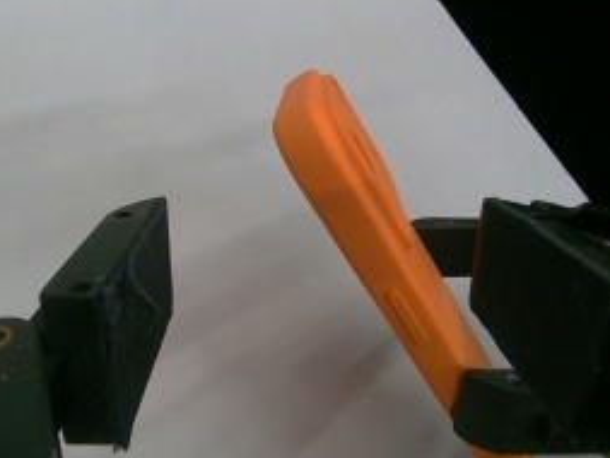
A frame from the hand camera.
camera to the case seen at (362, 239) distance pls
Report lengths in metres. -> Looks like 0.123 m.
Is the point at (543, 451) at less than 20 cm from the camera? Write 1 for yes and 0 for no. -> 1
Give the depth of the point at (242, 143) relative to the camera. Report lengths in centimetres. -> 27.7 cm or so.
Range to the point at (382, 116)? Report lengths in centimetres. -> Maybe 35.7 cm.
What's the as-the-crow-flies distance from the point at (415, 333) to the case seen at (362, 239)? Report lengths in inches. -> They're about 1.2 in apart.
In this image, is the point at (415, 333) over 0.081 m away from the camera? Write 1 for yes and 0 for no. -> 1
